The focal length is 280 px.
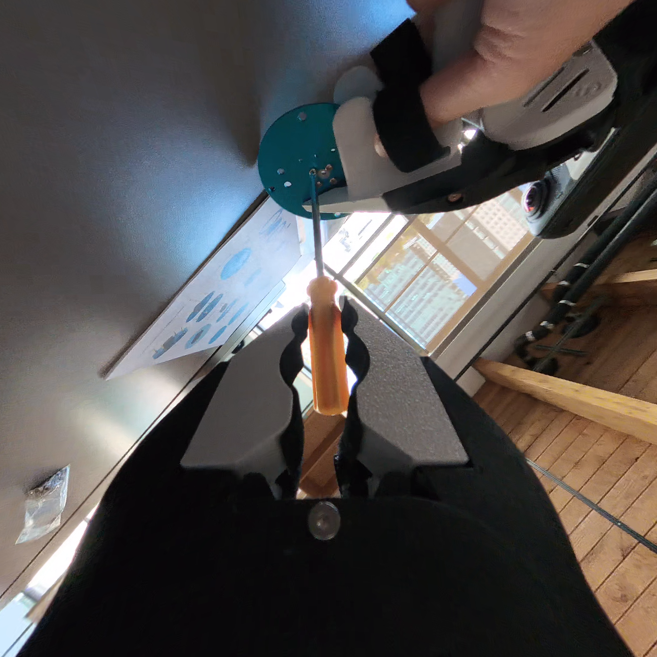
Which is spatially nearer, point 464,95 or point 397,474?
point 397,474

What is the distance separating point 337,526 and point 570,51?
0.15 metres

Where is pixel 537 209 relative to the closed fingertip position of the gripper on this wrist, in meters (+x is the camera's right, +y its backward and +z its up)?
(0.138, -0.027, 0.064)

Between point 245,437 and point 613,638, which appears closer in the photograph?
point 613,638

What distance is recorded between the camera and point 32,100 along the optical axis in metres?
0.07

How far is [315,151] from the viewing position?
0.16m

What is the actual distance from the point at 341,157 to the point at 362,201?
0.084ft

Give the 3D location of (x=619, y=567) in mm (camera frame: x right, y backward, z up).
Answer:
(1618, -1534, -1330)

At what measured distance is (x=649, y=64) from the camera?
104 mm

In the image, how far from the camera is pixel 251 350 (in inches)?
3.91

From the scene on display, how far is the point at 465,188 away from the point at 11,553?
0.60 m

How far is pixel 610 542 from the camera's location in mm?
1629

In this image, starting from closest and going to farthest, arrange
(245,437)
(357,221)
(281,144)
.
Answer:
(245,437) < (281,144) < (357,221)

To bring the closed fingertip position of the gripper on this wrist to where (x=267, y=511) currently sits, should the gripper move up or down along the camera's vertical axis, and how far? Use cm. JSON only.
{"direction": "down", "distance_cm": 4.7}

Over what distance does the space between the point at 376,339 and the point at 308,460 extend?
11.894 feet

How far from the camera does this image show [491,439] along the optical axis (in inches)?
2.70

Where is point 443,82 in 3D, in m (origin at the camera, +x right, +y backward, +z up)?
(0.044, -0.105, 0.094)

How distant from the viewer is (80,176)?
3.50 inches

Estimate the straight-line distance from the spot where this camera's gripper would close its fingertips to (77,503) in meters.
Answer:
0.58

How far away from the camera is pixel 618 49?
10.8 centimetres

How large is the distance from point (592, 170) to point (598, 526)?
2.58m

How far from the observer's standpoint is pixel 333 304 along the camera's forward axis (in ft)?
0.46

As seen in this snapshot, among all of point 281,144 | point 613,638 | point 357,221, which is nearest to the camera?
point 613,638

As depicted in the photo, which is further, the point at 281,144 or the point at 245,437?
the point at 281,144

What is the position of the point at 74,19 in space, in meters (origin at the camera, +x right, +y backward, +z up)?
(-0.058, -0.063, 0.071)

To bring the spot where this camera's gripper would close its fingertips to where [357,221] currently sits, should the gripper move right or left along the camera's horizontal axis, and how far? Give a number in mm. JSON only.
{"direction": "right", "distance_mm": 387}

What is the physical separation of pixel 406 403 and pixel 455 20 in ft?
0.46
